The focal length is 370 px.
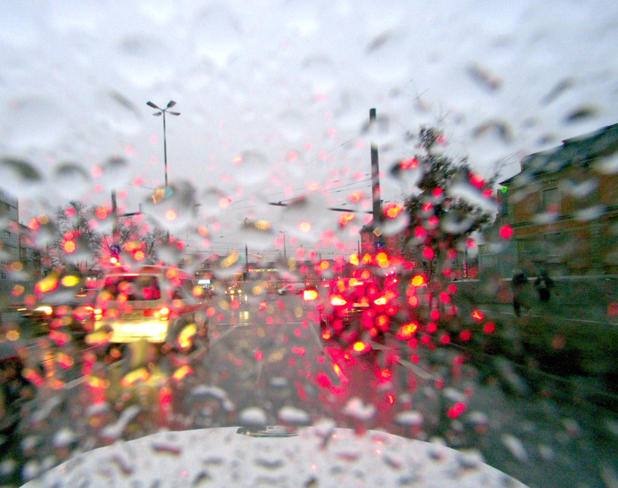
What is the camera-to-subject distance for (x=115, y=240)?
714 inches

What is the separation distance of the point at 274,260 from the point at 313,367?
5633 centimetres

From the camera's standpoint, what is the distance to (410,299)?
17253 millimetres

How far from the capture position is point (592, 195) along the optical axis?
34599 mm

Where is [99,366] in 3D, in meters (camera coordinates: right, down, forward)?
(-4.88, 2.76, 7.82)

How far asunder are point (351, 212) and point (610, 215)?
2492 cm

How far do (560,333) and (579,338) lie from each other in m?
0.36

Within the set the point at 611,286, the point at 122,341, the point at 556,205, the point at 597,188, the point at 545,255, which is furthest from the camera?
the point at 556,205

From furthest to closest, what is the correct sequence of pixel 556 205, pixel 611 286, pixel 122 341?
pixel 556 205 → pixel 611 286 → pixel 122 341

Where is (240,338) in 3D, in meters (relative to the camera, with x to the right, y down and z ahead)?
(-2.12, 2.78, 10.78)

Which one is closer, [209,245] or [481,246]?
[209,245]

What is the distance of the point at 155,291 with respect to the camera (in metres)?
8.29

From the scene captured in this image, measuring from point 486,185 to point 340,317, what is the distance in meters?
5.56

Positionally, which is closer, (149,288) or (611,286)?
(149,288)

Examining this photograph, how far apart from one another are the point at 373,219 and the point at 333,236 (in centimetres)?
224

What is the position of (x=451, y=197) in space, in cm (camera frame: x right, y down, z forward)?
(413, -130, 1201)

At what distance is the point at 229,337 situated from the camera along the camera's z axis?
36.1ft

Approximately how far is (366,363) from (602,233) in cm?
3119

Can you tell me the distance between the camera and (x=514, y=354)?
7.37 metres

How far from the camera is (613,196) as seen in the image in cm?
3342

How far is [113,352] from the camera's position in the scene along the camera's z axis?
777cm

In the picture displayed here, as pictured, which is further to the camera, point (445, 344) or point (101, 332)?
point (445, 344)

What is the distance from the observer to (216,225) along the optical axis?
1962 cm
